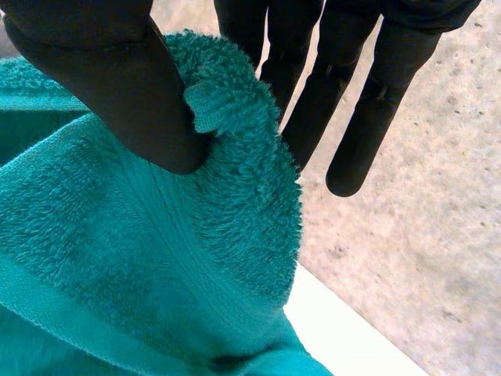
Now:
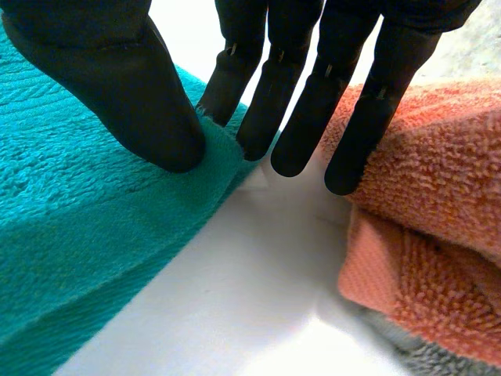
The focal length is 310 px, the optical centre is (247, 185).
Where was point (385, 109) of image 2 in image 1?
on the gripper
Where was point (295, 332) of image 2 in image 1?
out of view
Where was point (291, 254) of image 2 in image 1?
out of view
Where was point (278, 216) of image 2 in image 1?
out of view
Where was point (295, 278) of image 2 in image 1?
out of view
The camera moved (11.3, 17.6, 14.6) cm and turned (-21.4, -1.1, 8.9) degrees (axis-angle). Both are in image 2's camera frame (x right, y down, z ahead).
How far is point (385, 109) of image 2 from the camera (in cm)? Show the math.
Same point in image 1: it moves with the camera, so can't triangulate
Estimated depth ≈ 11.2 cm
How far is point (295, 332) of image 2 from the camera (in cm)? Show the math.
Same point in image 1: out of view, so can't triangulate
Estimated depth ≈ 11.0 cm
